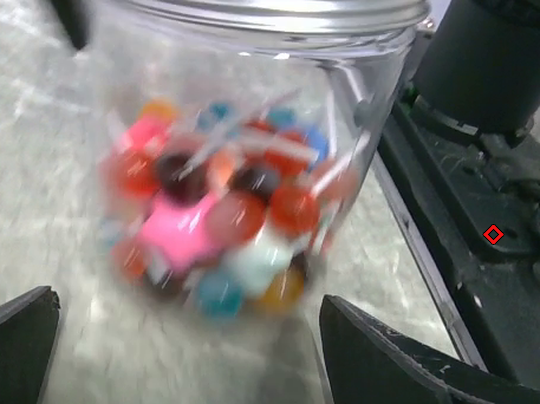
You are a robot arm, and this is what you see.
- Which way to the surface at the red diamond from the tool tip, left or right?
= right
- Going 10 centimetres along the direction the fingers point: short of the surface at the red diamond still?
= no
